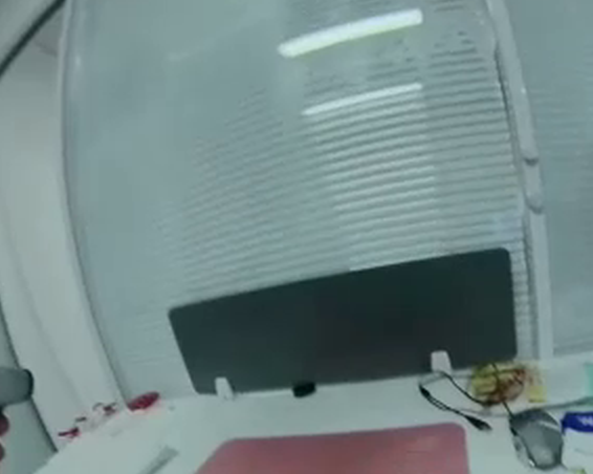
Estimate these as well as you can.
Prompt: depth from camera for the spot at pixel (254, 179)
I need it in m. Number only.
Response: 0.745

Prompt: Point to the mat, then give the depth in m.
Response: (313, 470), 0.375 meters

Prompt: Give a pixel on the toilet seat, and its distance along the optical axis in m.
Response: no toilet seat in view

